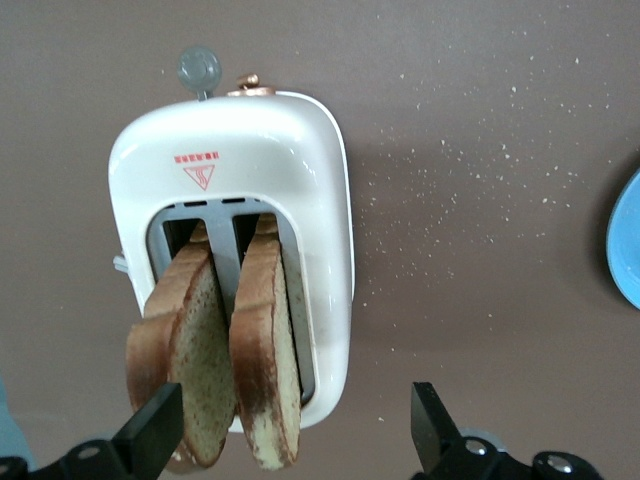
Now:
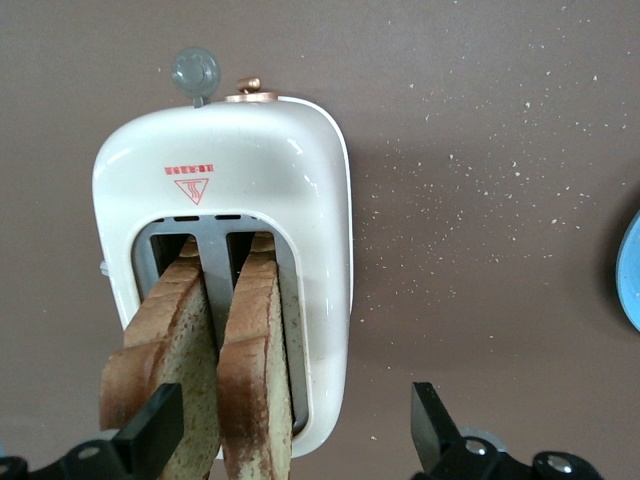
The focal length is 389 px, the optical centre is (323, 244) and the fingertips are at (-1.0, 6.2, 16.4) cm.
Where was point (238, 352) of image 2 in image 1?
[247, 316]
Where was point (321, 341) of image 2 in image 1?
[324, 315]
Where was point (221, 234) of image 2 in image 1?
[228, 217]
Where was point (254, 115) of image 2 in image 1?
[254, 106]
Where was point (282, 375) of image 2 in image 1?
[289, 346]
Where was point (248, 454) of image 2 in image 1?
[260, 406]
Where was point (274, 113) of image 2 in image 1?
[273, 104]
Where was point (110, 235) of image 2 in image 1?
[126, 222]
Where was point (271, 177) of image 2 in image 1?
[272, 162]
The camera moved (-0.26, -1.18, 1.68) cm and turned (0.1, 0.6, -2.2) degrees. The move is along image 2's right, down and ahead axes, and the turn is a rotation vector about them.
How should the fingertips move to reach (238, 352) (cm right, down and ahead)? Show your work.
Same point in image 1: (247, 316)
Lens distortion: small
Corrected for the turn = (247, 316) rotated by (-0.1, -0.6, 2.2) degrees = (240, 314)
Parallax in y = 314 - 352 = -38 px
Pixels from centre = 314 - 244 = 70 px
Depth = (focal length × move down - pixels from centre × move ahead) / parallax = (389 × (-1.18) - 70 × 1.68) / (-38) = (-459.02 - 117.6) / (-38) = -576.62 / (-38) = 15.2 cm
Right of the camera = (x - centre x) × depth / focal length = (238 - 323) × 15.2 / 389 = -3.3 cm
Down from the camera = (y - centre y) × depth / focal length = (352 - 244) × 15.2 / 389 = 4.2 cm
From the fingertips = (right, down, depth) - fingertips = (-3.3, 4.2, 15.2) - (-1.0, 6.2, 16.4) = (-2.3, -2.0, -1.2) cm
Would closing now pinch that exact spot? no
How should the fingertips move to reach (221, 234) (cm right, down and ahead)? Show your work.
Same point in image 1: (228, 217)
Lens distortion: small
Corrected for the turn = (228, 217) rotated by (-0.1, -0.6, 2.2) degrees = (225, 214)
Parallax in y = 214 - 234 = -20 px
Pixels from centre = 214 - 244 = -30 px
Depth = (focal length × move down - pixels from centre × move ahead) / parallax = (389 × (-1.18) - (-30) × 1.68) / (-20) = (-459.02 - (-50.4)) / (-20) = -408.62 / (-20) = 20.4 cm
Right of the camera = (x - centre x) × depth / focal length = (221 - 323) × 20.4 / 389 = -5.3 cm
Down from the camera = (y - centre y) × depth / focal length = (234 - 244) × 20.4 / 389 = -0.5 cm
From the fingertips = (right, down, depth) - fingertips = (-5.3, -0.5, 20.4) - (-1.0, 6.2, 16.4) = (-4.3, -6.7, 4.0) cm
Would closing now pinch that exact spot? no
